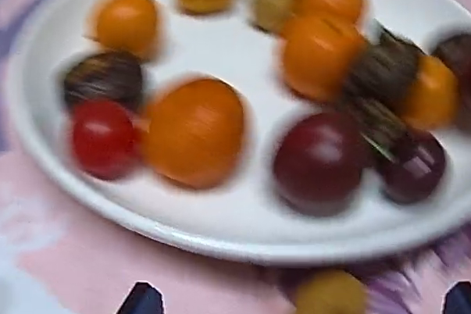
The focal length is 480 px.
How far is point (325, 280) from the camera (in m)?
0.159
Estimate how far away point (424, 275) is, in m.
0.188
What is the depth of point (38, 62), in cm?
20.4
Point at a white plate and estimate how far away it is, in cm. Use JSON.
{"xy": [51, 123], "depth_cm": 18.4}
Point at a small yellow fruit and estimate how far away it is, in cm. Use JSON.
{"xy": [328, 305], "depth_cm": 15.3}
